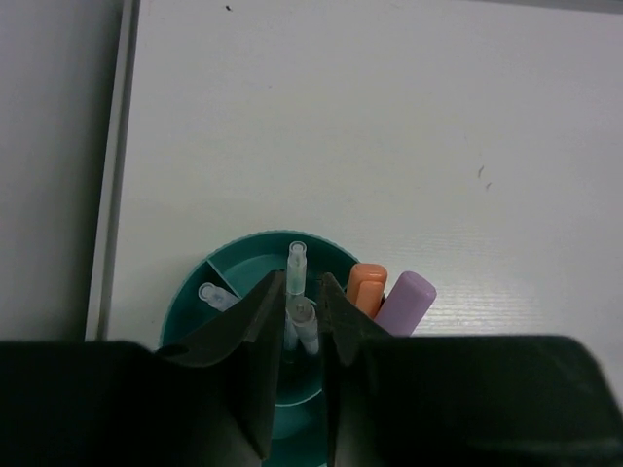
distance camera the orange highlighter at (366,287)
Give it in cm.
The camera is 23.1 centimeters from the orange highlighter at (366,287).
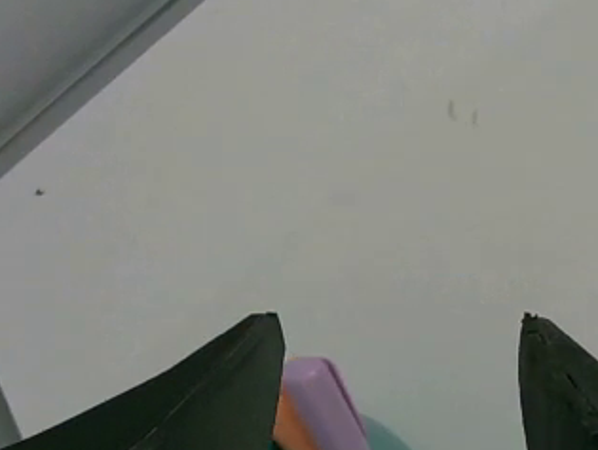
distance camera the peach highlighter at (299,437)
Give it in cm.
The camera is 31.0 centimeters from the peach highlighter at (299,437).
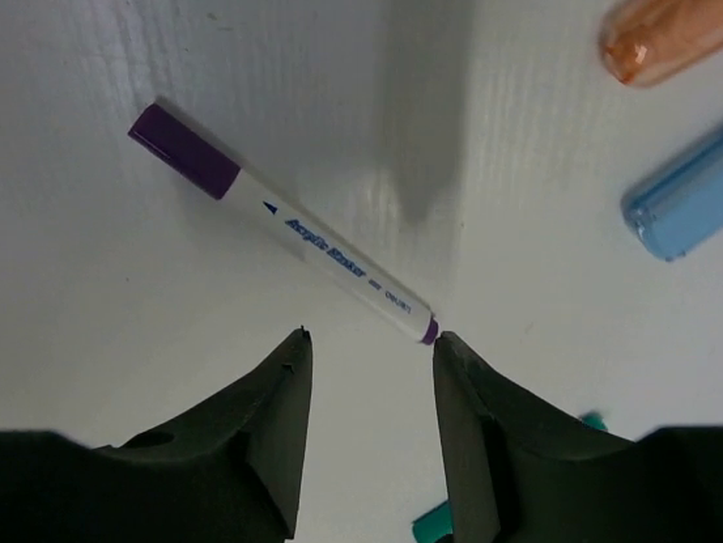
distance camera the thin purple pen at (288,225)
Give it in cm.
The camera is 16.5 centimeters from the thin purple pen at (288,225).
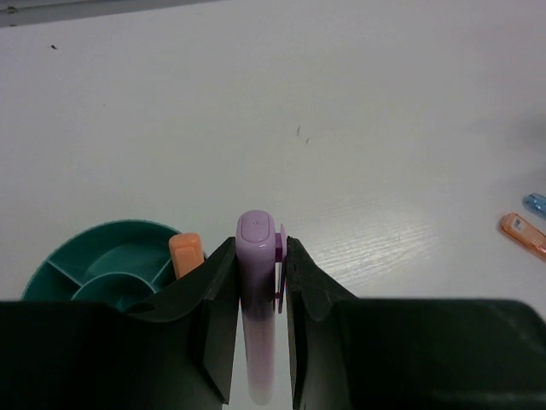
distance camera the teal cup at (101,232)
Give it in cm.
The camera is 26.9 centimeters from the teal cup at (101,232).
